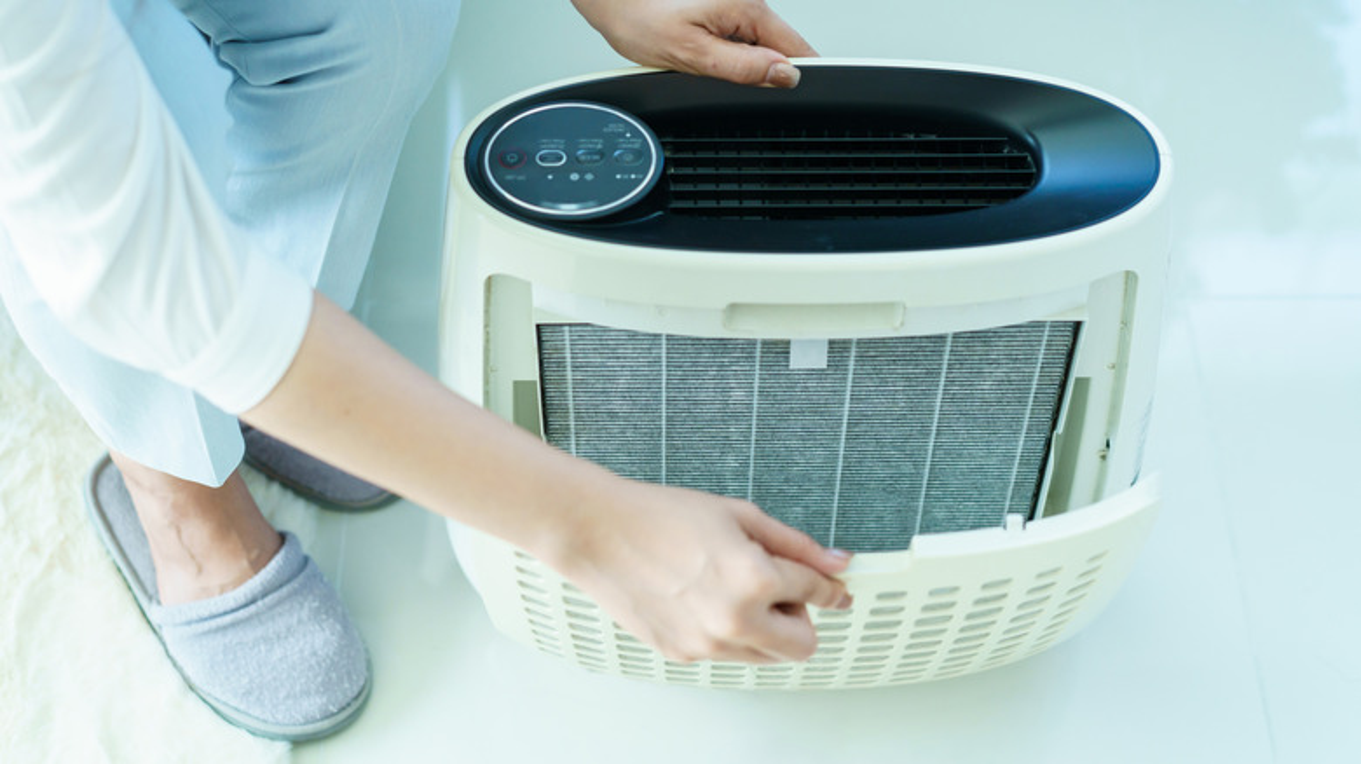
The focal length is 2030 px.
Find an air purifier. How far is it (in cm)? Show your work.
Pixel: (827, 342)
Edges: (445, 248), (1147, 421)
Size in the image = sqrt((1147 - 445)**2 + (421 - 248)**2) = 723 px
Real size ~ 38.4 cm
Depth = focal length * real size / size in the image = 2030 * 38.4 / 723 = 107.8 cm
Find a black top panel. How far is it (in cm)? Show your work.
Pixel: (873, 170)
Edges: (470, 164), (1155, 159)
Size in the image = sqrt((1155 - 470)**2 + (164 - 159)**2) = 685 px
Real size ~ 37.0 cm
Depth = focal length * real size / size in the image = 2030 * 37.0 / 685 = 109.6 cm
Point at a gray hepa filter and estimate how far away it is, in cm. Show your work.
Pixel: (822, 421)
Edges: (545, 405), (1047, 436)
Size in the image = sqrt((1047 - 545)**2 + (436 - 405)**2) = 503 px
Real size ~ 27.2 cm
Depth = focal length * real size / size in the image = 2030 * 27.2 / 503 = 109.8 cm
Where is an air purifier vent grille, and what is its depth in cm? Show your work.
Pixel: (845, 637)
Edges: (536, 642), (1107, 595)
Size in the image = sqrt((1107 - 536)**2 + (642 - 595)**2) = 573 px
Real size ~ 30.8 cm
Depth = focal length * real size / size in the image = 2030 * 30.8 / 573 = 109.1 cm
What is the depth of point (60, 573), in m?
1.291
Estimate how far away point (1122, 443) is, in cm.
110.2
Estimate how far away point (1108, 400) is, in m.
1.097
